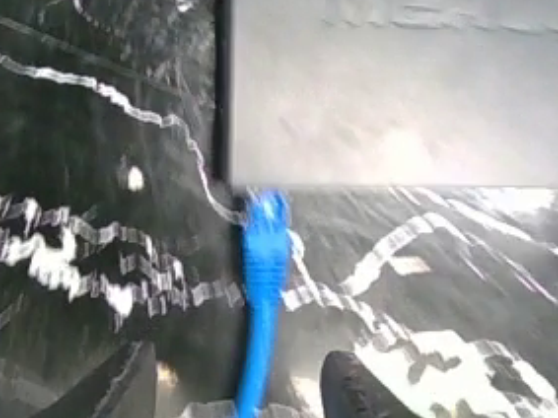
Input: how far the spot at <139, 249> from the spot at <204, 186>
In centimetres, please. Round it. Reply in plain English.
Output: approx 3 cm
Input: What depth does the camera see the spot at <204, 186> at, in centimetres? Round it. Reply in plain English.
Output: Roughly 23 cm.
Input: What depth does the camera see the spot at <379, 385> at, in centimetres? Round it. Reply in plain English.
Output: Depth: 12 cm.
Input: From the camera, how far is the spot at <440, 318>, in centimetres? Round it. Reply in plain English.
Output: About 25 cm.
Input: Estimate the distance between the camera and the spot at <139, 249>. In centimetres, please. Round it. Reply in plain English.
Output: The camera is 23 cm from the spot at <139, 249>.
